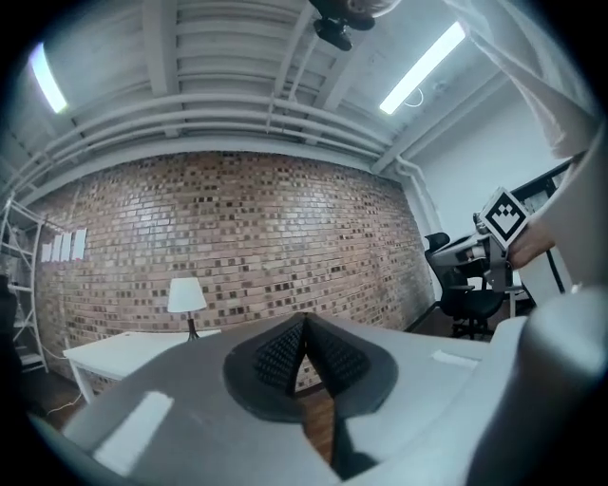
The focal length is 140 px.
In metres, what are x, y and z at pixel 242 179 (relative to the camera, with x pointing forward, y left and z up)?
(1.218, 0.565, 0.588)

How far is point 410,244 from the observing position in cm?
191.7

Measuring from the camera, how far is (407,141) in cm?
146.1

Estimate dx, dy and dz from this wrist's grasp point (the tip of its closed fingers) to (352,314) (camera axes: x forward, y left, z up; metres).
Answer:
(1.117, -0.462, -0.630)

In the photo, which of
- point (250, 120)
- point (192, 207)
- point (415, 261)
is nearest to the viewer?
point (192, 207)

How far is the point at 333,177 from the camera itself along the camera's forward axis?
166.3 centimetres

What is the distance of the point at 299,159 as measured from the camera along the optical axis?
155.3 cm

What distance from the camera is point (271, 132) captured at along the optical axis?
1.486 m

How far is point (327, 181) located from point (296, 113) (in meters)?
0.896

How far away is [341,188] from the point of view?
1.654 m

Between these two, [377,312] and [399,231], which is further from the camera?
[399,231]

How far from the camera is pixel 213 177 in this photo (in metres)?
1.117

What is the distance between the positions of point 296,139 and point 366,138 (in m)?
0.962

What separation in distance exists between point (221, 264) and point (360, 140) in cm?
211.6

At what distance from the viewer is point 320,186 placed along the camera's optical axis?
1.533m

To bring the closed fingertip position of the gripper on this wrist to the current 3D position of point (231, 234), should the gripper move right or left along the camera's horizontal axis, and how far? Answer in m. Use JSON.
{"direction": "left", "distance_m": 0.570}

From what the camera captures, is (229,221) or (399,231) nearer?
(229,221)

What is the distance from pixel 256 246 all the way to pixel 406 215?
7.824 ft

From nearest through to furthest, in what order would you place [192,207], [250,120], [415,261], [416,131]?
[192,207] → [250,120] → [416,131] → [415,261]

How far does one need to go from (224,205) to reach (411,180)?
2729 millimetres

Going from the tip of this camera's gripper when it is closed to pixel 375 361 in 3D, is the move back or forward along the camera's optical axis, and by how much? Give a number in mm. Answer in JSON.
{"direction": "back", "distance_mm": 62}

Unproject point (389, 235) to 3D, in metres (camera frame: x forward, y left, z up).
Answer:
(1.741, -1.146, 0.089)

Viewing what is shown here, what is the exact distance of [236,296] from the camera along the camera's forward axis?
0.941 meters

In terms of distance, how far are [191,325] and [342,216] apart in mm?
1568

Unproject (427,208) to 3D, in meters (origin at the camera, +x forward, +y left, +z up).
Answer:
(1.800, -1.964, 0.540)

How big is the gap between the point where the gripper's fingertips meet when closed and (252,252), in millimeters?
1046

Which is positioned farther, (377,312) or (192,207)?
(377,312)
